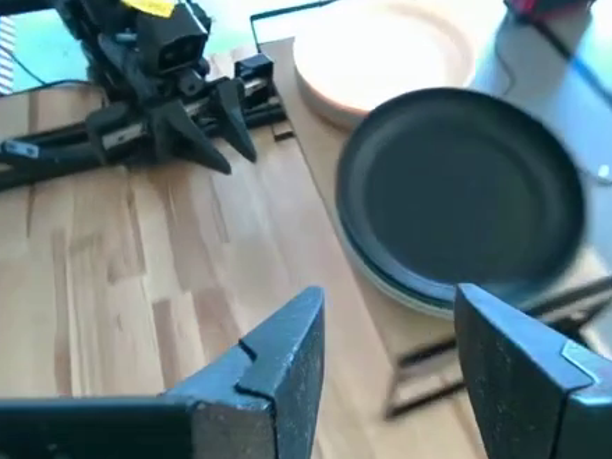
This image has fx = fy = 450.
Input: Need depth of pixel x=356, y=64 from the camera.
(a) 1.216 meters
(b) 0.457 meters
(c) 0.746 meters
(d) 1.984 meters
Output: b
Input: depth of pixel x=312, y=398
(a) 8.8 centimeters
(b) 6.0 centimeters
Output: a
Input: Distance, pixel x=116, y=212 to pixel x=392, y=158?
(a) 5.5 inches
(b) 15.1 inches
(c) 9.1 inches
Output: b
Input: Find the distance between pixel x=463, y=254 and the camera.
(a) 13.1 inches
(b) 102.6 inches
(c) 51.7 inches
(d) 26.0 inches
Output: a
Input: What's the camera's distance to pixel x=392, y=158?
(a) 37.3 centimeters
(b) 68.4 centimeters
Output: a
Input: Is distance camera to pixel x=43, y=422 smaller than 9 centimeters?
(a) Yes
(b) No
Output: a
